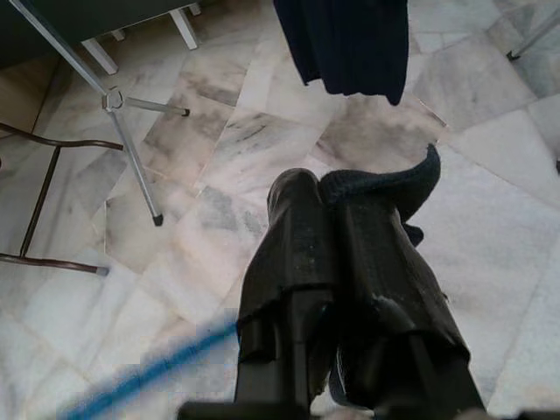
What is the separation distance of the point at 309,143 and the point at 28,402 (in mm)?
1011

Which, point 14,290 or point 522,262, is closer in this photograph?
point 522,262

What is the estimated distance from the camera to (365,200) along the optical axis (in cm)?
7.1

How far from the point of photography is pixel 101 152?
1.286 metres

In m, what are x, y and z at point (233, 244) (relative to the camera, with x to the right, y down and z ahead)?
(-0.127, 0.104, 0.961)

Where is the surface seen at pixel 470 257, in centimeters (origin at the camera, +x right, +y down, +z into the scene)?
(42.3, 11.5, 78.9)

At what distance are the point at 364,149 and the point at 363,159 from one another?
35 mm

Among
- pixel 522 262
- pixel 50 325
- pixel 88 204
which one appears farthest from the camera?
pixel 88 204

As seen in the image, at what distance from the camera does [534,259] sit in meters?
0.753

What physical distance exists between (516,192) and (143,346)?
98.1 cm

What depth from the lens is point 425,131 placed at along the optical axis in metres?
0.964

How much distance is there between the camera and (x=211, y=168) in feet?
3.633

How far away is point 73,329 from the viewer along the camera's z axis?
97.3 cm

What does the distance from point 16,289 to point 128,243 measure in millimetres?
391

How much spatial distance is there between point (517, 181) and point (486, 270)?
23.9 cm

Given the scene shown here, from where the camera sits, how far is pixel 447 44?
108.6 cm

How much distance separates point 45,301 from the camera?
3.418 feet

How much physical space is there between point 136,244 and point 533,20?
52.72 inches

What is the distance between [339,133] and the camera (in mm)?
1038

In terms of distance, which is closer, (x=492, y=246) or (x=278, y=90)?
(x=492, y=246)

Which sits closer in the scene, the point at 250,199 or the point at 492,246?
the point at 492,246

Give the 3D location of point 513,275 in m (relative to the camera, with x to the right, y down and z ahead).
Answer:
(0.494, 0.146, 0.751)

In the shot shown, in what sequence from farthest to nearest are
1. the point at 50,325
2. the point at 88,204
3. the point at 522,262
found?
1. the point at 88,204
2. the point at 50,325
3. the point at 522,262
